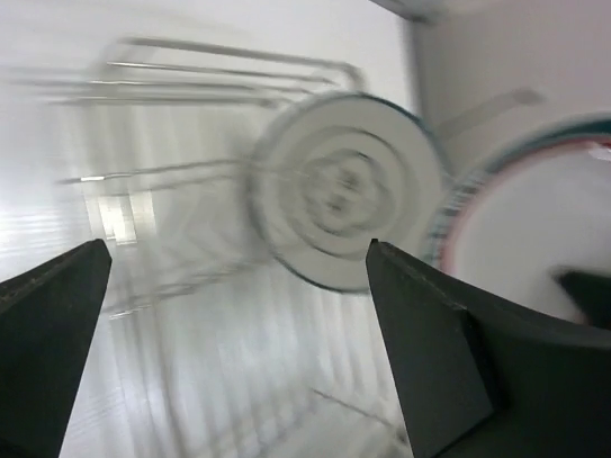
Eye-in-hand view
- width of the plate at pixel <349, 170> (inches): 7.7
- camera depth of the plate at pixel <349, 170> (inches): 17.8
